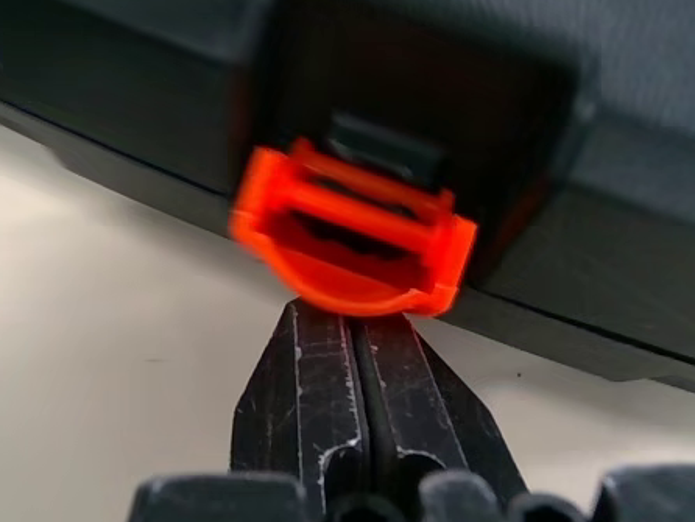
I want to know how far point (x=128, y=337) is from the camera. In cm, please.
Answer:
Around 11.4cm
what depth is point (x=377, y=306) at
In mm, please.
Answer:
Around 75mm
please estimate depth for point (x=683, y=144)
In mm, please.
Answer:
Around 68mm
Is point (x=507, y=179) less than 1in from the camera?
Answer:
No
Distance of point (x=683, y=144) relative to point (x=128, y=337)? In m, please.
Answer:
Around 0.092m
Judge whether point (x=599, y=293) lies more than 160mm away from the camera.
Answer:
No
